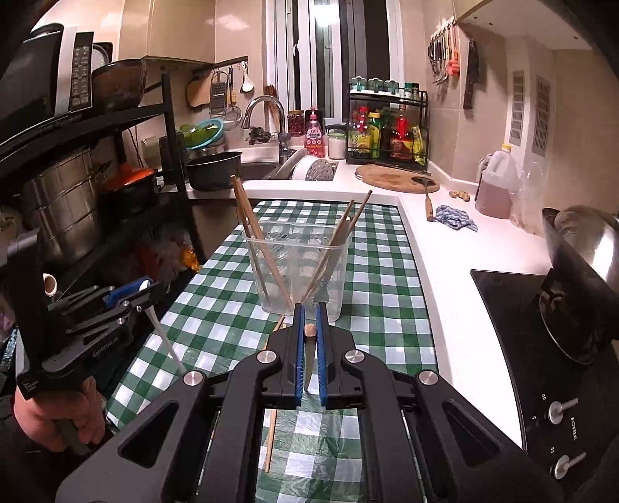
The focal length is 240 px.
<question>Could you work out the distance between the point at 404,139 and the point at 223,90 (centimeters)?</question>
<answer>104.3</answer>
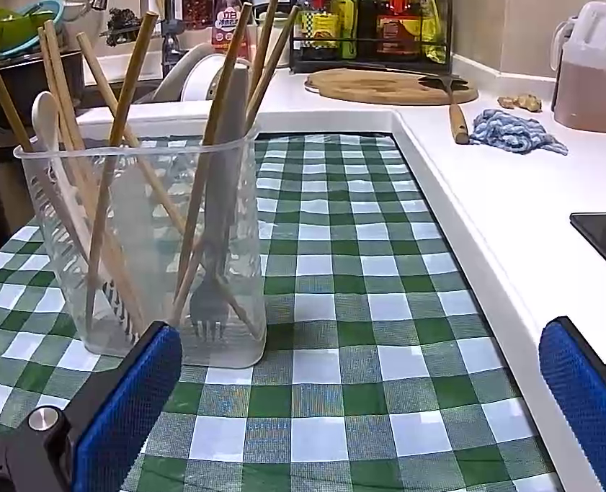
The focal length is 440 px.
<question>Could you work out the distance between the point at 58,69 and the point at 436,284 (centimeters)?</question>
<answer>33.0</answer>
